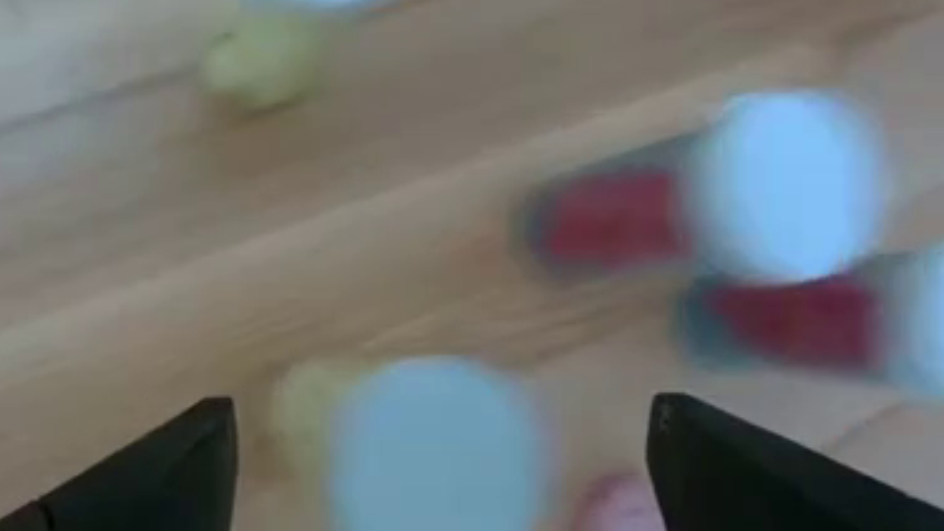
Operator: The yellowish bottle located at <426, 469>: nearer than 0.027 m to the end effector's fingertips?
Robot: yes
